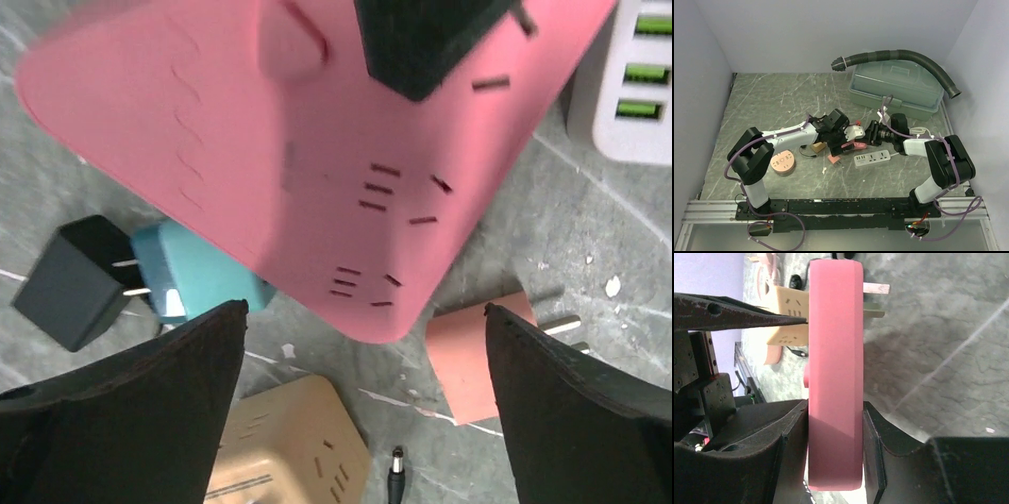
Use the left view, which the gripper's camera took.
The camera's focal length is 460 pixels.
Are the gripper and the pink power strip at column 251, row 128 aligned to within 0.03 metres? No.
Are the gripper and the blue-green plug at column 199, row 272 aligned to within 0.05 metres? No.
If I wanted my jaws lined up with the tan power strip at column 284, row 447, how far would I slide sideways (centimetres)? About 2.9 centimetres left, I think.
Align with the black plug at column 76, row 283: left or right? That's left.
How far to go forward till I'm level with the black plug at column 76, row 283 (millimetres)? Around 28 millimetres forward.
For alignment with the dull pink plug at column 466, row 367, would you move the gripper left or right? Going by the photo, right.
